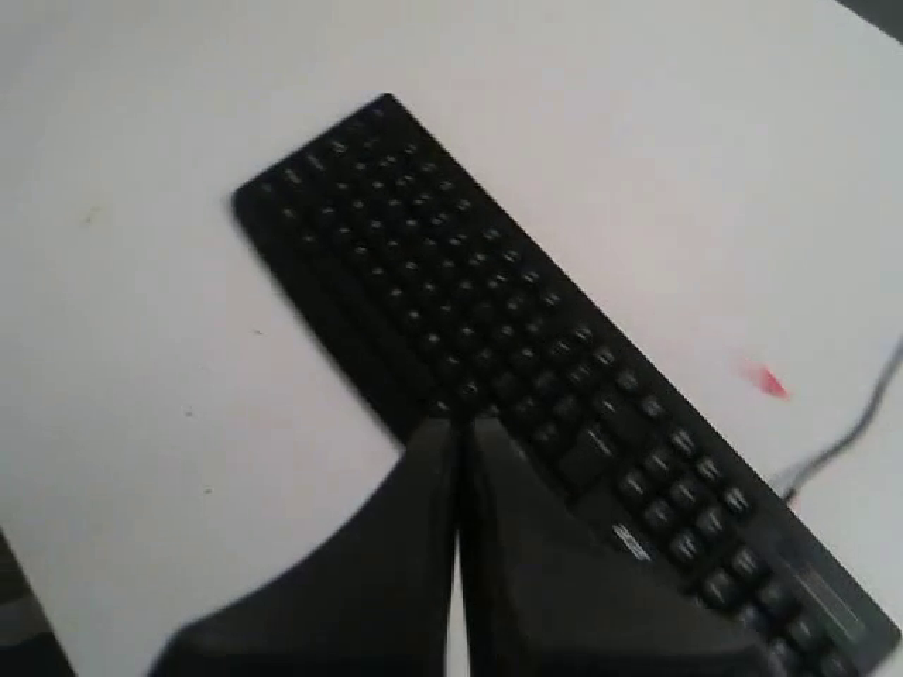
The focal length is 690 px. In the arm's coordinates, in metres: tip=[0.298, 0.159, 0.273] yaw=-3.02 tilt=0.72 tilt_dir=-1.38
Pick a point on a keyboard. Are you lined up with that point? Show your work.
Keyboard: pixel (443, 310)
Where the gripper would land, going straight down: (470, 553)
Error right in the image ≈ -0.016 m
Error up in the image ≈ 0.138 m
Image right, in the arm's axes = (cos(yaw), sin(yaw)) = (cos(-3.02), sin(-3.02)) = (-0.993, -0.121)
Image up, in the arm's axes = (-sin(yaw), cos(yaw)) = (0.121, -0.993)
Move = error right × image right + error up × image up = -0.016 × (-0.993, -0.121) + 0.138 × (0.121, -0.993) = (0.033, -0.135) m
Goal = tip + move = (0.298, 0.159) + (0.033, -0.135) = (0.331, 0.024) m
Distance to move = √(0.033² + (-0.135)²) = 0.139 m
Lined up (within 0.02 m)? 0.139 ≥ 0.02, so no
